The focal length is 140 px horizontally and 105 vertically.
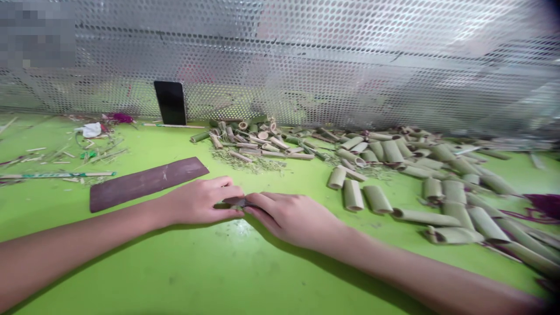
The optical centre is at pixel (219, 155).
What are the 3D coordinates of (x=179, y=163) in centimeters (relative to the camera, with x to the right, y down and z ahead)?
(-9.5, 2.5, 33.4)

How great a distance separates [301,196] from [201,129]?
0.373m

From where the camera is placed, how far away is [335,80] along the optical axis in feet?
1.397

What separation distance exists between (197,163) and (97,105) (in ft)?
2.496

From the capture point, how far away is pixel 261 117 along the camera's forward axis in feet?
1.473

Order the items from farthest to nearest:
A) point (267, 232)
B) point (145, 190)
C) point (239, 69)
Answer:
point (239, 69) > point (145, 190) > point (267, 232)

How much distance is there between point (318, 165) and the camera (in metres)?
0.365

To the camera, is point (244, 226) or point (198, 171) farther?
point (198, 171)

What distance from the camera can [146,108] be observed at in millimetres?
718

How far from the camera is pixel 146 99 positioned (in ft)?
2.216

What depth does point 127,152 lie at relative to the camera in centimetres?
34.9

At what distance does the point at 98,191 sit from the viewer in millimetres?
260

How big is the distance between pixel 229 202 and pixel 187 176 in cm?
11.7

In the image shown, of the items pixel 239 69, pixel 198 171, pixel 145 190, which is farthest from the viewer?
pixel 239 69

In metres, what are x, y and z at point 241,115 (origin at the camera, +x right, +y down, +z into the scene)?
(0.083, -0.200, 0.526)

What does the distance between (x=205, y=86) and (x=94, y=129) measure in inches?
14.95

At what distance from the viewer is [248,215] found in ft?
0.748

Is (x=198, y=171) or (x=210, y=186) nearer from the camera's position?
(x=210, y=186)

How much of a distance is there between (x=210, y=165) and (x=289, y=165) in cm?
20.1

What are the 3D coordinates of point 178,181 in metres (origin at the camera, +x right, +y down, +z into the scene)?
(-0.086, 0.073, 0.290)

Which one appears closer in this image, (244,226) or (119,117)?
(244,226)

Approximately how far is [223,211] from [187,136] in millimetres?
309

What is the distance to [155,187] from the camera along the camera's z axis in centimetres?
27.5
